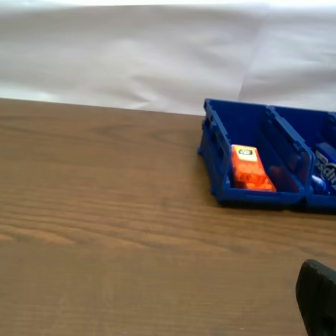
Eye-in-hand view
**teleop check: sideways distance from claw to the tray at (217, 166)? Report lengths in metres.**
right 0.081

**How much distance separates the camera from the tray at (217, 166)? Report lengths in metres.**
0.396

